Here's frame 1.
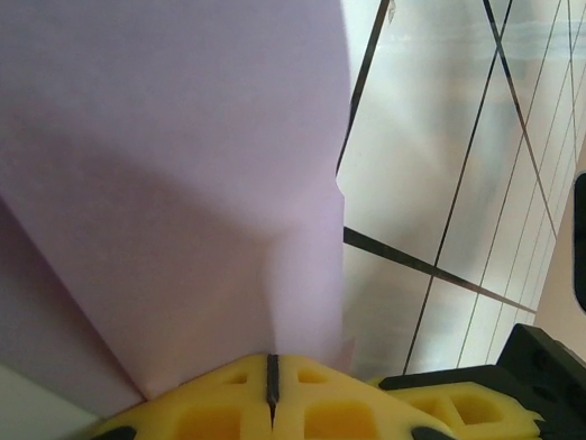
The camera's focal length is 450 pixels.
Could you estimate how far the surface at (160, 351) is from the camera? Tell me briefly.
Close to 72 mm.
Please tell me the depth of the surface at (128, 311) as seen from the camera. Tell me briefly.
Close to 65 mm.
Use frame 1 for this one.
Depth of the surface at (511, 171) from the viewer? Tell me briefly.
It's 270 mm away.
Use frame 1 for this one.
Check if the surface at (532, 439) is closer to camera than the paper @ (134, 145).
nope
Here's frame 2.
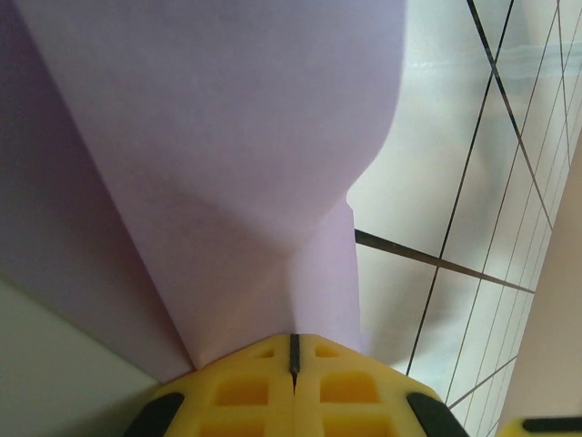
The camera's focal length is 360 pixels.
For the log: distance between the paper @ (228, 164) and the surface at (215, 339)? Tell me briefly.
They're about 36 mm apart.
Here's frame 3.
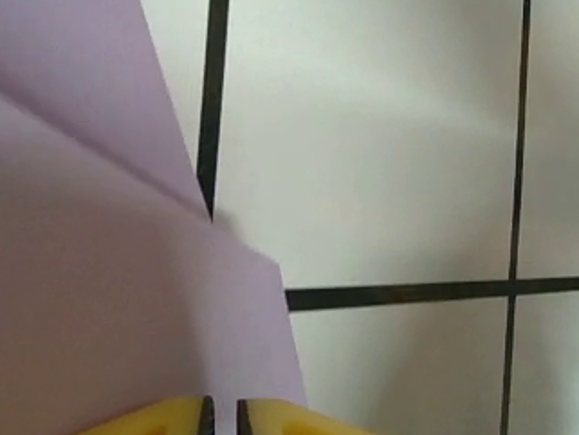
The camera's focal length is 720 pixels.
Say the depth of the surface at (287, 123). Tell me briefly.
Around 117 mm.
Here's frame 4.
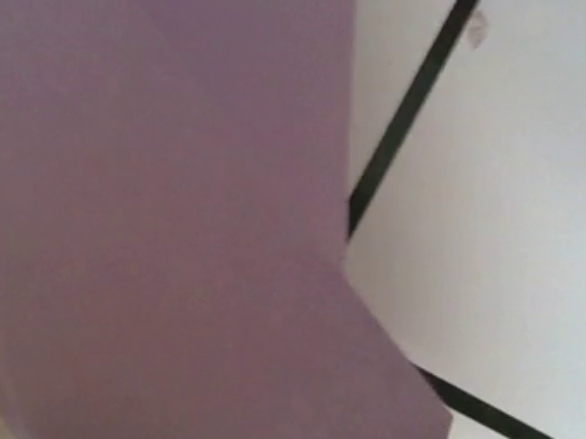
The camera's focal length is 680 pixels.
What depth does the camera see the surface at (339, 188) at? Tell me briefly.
112 mm.
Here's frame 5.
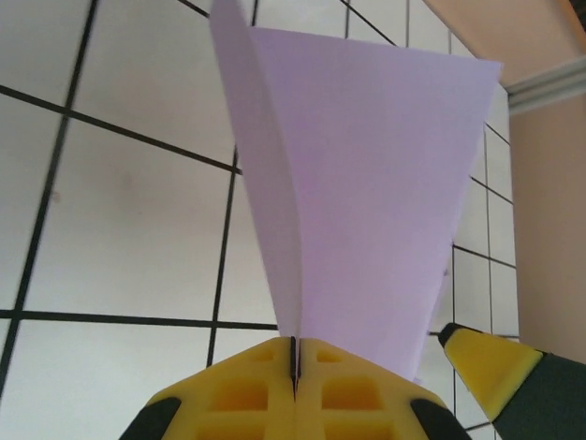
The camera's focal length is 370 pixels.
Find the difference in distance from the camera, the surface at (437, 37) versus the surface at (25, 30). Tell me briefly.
Something like 295 mm.
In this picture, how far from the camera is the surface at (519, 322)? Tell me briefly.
Looks like 577 mm.
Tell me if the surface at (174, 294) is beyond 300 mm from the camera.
nope
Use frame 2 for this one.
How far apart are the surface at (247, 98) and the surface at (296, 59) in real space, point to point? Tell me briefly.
approx 16 mm
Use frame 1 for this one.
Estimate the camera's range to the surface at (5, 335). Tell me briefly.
Somewhere near 51 mm.
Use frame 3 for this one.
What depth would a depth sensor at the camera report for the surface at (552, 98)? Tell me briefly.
Around 191 mm.
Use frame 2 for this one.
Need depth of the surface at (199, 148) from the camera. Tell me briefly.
Roughly 63 mm from the viewpoint.
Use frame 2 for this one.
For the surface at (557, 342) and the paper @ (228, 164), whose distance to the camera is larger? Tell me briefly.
the surface at (557, 342)
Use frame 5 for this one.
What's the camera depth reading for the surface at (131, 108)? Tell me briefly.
The surface at (131, 108) sits about 207 mm away.
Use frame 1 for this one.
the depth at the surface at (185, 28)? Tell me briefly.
It's roughly 62 mm from the lens.
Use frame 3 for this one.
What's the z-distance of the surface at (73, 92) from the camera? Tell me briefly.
The surface at (73, 92) sits about 86 mm away.
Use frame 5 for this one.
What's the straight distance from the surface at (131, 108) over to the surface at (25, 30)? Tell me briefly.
57 mm
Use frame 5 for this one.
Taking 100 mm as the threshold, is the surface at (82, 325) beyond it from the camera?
yep
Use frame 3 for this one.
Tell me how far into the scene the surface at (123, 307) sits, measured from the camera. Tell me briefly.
Estimated at 88 mm.
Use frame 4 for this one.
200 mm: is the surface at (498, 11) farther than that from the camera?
nope
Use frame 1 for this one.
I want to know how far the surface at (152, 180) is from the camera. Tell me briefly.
64 mm from the camera.
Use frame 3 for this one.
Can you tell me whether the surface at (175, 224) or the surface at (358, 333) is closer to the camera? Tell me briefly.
The surface at (175, 224) is nearer.
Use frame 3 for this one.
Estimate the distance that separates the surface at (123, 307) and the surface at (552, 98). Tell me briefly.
They're about 143 mm apart.
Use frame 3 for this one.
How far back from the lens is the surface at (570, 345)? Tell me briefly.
The surface at (570, 345) sits about 207 mm away.
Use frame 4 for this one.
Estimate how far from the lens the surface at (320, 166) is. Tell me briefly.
The camera is 110 mm from the surface at (320, 166).
